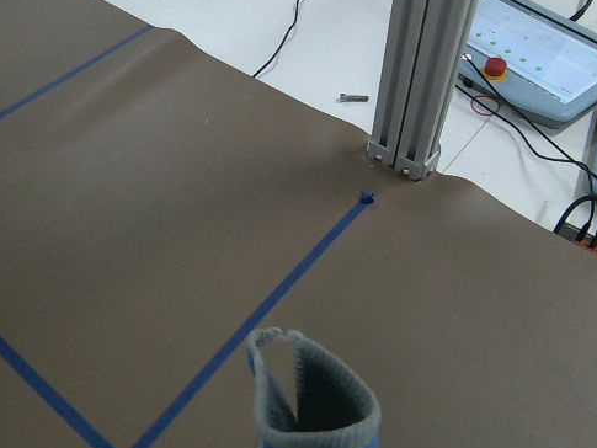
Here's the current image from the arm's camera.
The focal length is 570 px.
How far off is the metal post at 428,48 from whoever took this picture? 47.6 cm
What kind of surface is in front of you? It's a brown covering with blue lines on it, laid over a white surface.
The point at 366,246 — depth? 53.7 cm
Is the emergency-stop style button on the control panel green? No, it's red.
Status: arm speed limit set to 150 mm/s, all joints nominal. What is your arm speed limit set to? My arm speed limit is set to 150 mm/s.
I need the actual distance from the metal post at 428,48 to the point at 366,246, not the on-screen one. 18.5 cm
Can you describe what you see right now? I see a brown surface marked with blue lines, a metal post standing at its edge, a grey fabric-like object in the foreground, and a control panel and cables on a white surface behind.
